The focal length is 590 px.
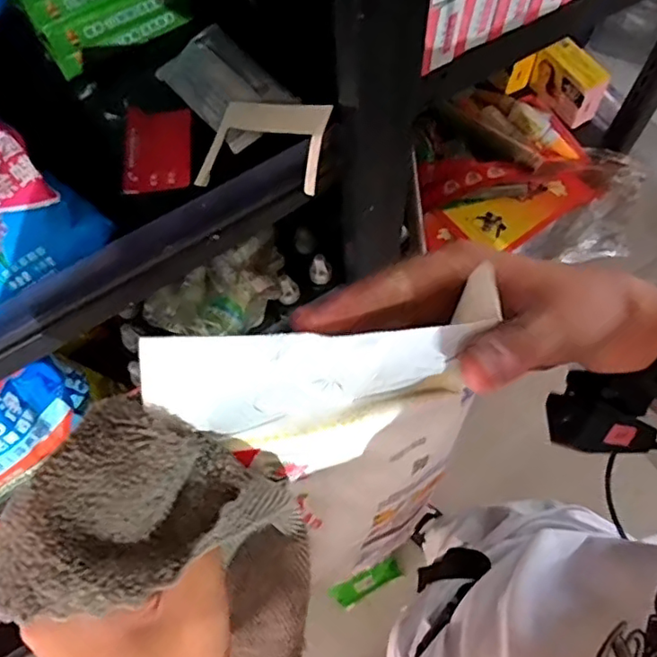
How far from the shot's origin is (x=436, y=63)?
464 mm

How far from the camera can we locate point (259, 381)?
0.21 metres

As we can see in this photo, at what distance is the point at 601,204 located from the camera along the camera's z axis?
0.75m

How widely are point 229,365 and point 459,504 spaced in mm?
1445

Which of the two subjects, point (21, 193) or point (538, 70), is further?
point (538, 70)

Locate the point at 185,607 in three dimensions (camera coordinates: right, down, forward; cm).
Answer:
(-5.4, 10.6, 22.2)

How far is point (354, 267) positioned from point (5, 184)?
368mm

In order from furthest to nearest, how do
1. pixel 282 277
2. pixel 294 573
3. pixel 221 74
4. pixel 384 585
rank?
pixel 384 585
pixel 282 277
pixel 221 74
pixel 294 573

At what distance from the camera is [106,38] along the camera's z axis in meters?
0.52

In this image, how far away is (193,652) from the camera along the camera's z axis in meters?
0.22

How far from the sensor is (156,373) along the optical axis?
203 mm

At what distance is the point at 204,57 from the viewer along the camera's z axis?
50.6 cm

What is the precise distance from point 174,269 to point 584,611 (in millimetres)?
378

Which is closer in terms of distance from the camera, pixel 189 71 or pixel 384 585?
pixel 189 71

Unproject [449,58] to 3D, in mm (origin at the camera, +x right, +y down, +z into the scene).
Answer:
(96, -214, 467)

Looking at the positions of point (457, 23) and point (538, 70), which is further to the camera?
point (538, 70)

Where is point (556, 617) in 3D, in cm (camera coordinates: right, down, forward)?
(14.5, 18.4, 37.5)

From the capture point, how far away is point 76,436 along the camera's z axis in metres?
0.21

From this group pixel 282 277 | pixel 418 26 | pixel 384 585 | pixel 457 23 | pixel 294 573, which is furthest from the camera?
pixel 384 585

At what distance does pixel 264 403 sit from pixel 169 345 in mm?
43

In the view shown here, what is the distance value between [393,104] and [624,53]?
2.02 metres

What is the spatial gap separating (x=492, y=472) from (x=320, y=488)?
4.302 ft

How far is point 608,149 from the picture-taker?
0.77m
